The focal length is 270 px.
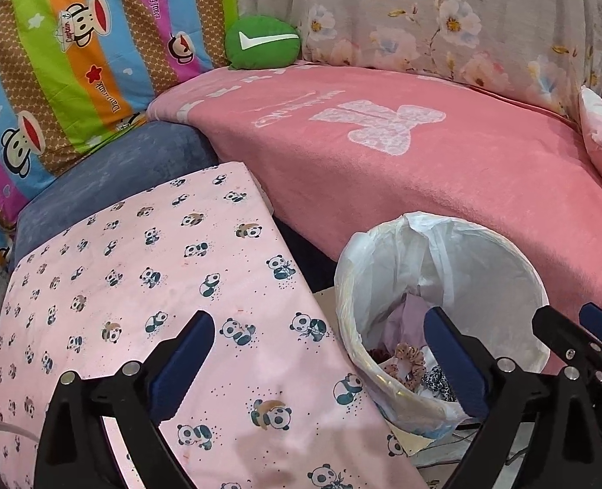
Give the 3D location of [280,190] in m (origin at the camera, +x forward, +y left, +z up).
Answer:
(0.553, 0.044, 0.113)

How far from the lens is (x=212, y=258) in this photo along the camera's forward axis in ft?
1.04

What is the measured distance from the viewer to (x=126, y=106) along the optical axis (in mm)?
756

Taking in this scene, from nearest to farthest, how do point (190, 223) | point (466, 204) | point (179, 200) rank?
point (466, 204), point (190, 223), point (179, 200)

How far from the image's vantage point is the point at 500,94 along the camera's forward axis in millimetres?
590

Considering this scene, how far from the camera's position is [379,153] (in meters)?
0.37

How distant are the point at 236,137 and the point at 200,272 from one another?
37.1cm

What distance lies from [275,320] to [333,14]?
110.5 centimetres

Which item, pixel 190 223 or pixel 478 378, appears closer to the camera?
pixel 478 378

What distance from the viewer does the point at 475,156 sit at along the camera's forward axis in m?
0.36

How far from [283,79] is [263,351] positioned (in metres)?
0.84

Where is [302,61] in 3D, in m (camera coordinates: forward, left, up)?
(1.032, 0.006, 0.852)

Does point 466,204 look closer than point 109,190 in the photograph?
Yes

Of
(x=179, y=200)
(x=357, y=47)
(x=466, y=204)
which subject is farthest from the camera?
(x=357, y=47)

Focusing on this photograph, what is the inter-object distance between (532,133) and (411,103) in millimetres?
320

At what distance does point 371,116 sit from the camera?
477 millimetres

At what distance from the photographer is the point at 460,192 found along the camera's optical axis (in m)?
0.30

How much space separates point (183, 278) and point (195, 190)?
189 mm

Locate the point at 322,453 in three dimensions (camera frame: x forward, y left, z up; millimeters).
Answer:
(163, -13, -165)

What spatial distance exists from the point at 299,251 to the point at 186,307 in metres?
0.37

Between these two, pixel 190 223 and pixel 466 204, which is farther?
pixel 190 223

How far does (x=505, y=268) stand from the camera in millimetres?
271

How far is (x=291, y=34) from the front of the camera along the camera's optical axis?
3.064ft
